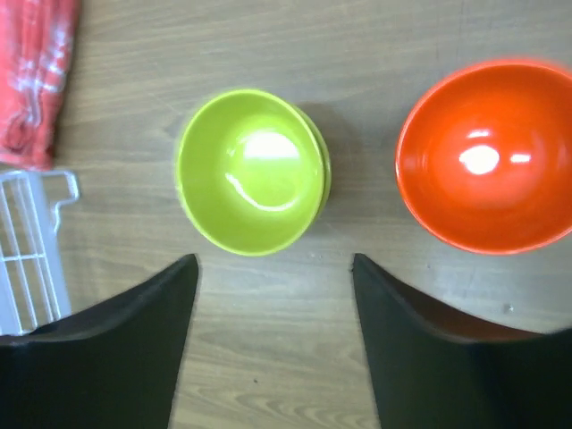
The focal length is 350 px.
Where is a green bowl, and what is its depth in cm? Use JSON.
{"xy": [250, 170], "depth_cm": 28.5}
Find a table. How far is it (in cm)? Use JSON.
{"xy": [267, 357], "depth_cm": 34.8}
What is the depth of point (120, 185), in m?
0.370
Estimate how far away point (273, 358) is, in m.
0.347
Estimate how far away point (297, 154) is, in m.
0.269
